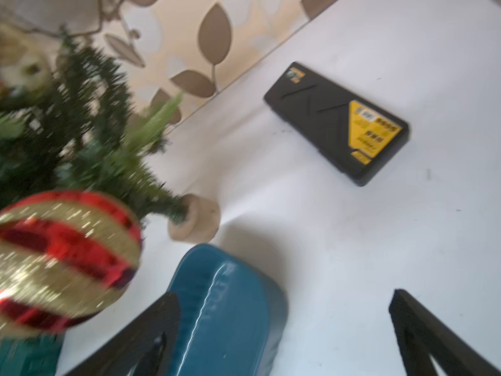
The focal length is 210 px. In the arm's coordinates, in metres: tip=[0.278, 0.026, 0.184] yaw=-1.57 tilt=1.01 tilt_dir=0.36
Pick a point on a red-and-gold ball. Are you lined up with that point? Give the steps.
Red-and-gold ball: pixel (38, 238)
Spot straight below the gripper: (360, 299)
Gap right in the image ~ -0.104 m
Gap up in the image ~ 0.026 m
Image right, in the arm's axes = (cos(yaw), sin(yaw)) = (cos(-1.57), sin(-1.57)) = (0.001, -1.000)
Image up, in the arm's axes = (-sin(yaw), cos(yaw)) = (1.000, 0.001)
Move = gap right * image right + gap up * image up = -0.104 * (0.001, -1.000) + 0.026 * (1.000, 0.001) = (0.026, 0.104) m
Goal = tip + move = (0.278, 0.026) + (0.026, 0.104) = (0.304, 0.130) m
Length of the move = sqrt(0.026**2 + 0.104**2) = 0.107 m
Lined up (within 0.02 m)? 0.107 >= 0.02, so no
